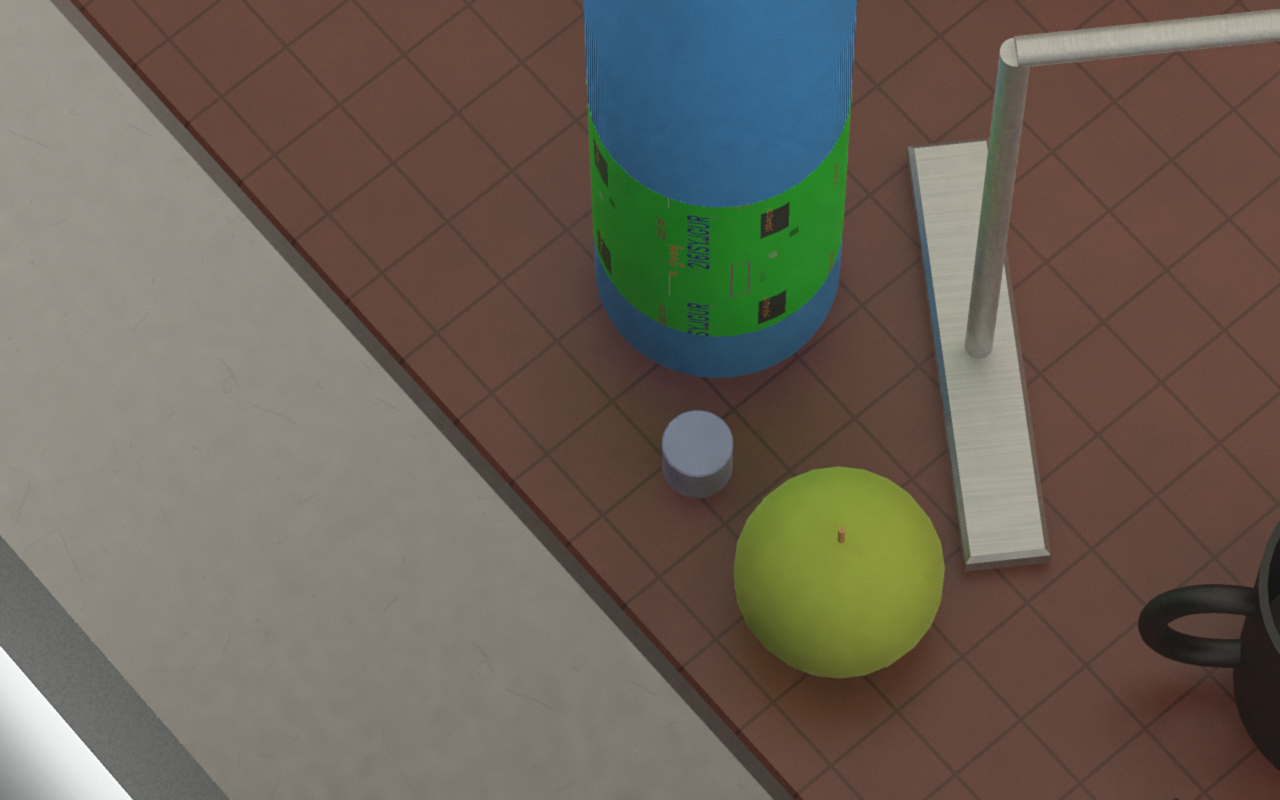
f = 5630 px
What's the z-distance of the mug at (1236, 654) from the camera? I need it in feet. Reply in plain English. The distance from the camera to the mug at (1236, 654) is 6 feet.
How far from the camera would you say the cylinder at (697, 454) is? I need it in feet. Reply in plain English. Seen from the camera, the cylinder at (697, 454) lies at a depth of 6 feet.
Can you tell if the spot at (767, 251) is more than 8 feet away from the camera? No
